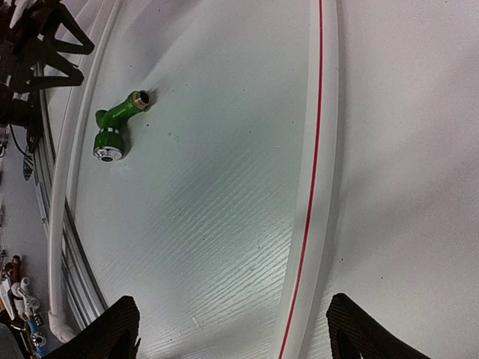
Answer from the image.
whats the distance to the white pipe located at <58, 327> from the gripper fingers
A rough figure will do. 17 inches.
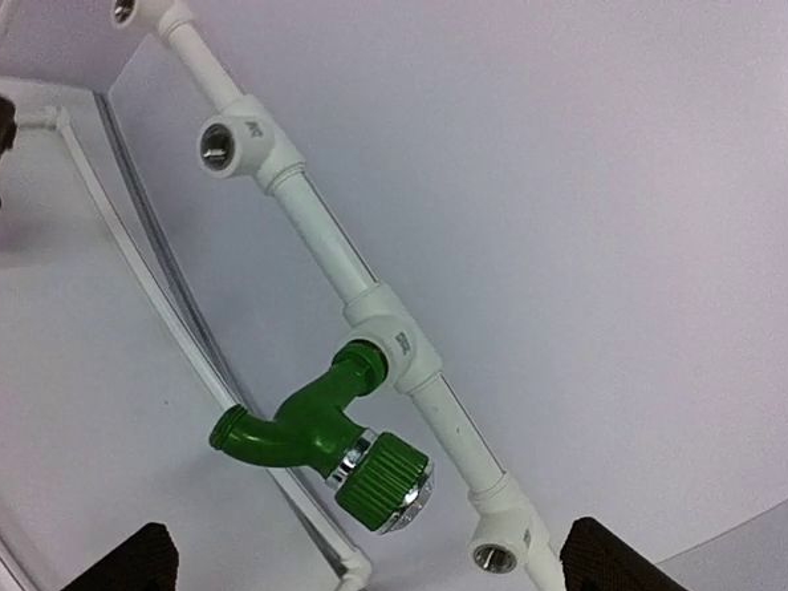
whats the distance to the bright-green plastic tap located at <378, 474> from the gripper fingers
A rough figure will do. 3 inches.
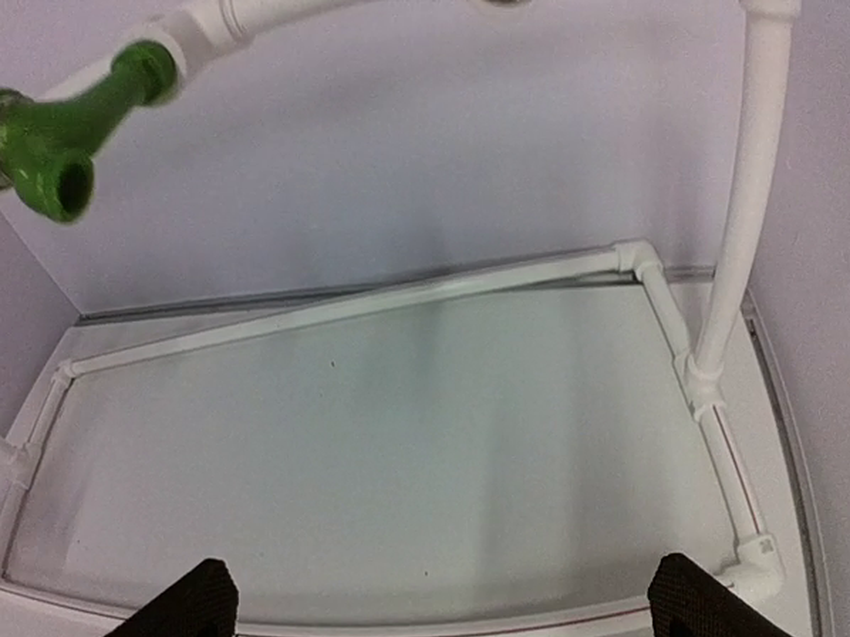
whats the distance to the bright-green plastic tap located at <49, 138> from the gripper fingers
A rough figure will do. 7 inches.
